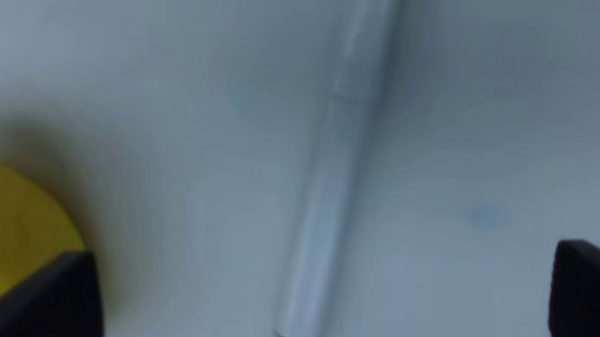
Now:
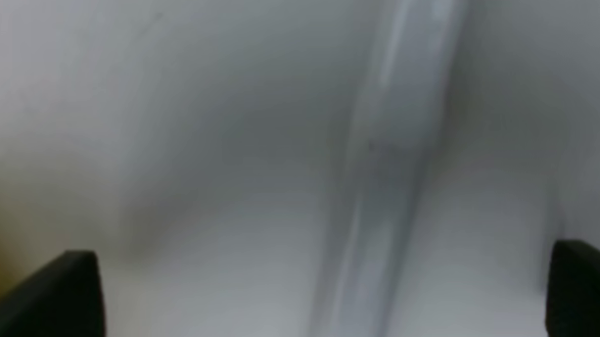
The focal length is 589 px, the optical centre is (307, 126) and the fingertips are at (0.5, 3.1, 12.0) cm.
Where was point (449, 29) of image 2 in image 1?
[386, 26]
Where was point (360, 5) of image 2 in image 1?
[327, 9]
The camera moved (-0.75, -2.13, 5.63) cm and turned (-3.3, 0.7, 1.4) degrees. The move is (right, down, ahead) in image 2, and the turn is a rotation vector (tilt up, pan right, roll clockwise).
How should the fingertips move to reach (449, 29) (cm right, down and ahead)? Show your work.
Match in image 1: (386, 26)
Lens distortion: small
With the camera's turn undone = (386, 26) rotated by (3.3, -0.7, -1.4) degrees = (377, -11)
Parallax in x = 377 - 449 = -72 px
Pixels from centre = 377 - 307 = 70 px
Depth = (focal length * move right - pixels from centre * move ahead) / parallax = (589 * (-0.75) - 70 * 5.63) / (-72) = (-441.75 - 394.1) / (-72) = -835.85 / (-72) = 11.6 cm
Right of the camera = (x - centre x) * depth / focal length = (449 - 307) * 11.6 / 589 = 2.8 cm
Down from the camera = (y - centre y) * depth / focal length = (29 - 126) * 11.6 / 589 = -1.9 cm
Offset = (right, down, depth) - fingertips = (2.8, -1.9, 11.6) - (0.5, 3.1, 12.0) = (2.3, -5.0, -0.4) cm
Between the fingers? no
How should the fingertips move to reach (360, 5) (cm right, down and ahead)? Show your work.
Match in image 1: (327, 9)
Lens distortion: small
With the camera's turn undone = (327, 9) rotated by (3.3, -0.7, -1.4) degrees = (317, -27)
Parallax in x = 317 - 360 = -43 px
Pixels from centre = 317 - 307 = 10 px
Depth = (focal length * move right - pixels from centre * move ahead) / parallax = (589 * (-0.75) - 10 * 5.63) / (-43) = (-441.75 - 56.3) / (-43) = -498.05 / (-43) = 11.6 cm
Right of the camera = (x - centre x) * depth / focal length = (360 - 307) * 11.6 / 589 = 1.0 cm
Down from the camera = (y - centre y) * depth / focal length = (5 - 126) * 11.6 / 589 = -2.4 cm
Offset = (right, down, depth) - fingertips = (1.0, -2.4, 11.6) - (0.5, 3.1, 12.0) = (0.5, -5.5, -0.4) cm
Between the fingers? no
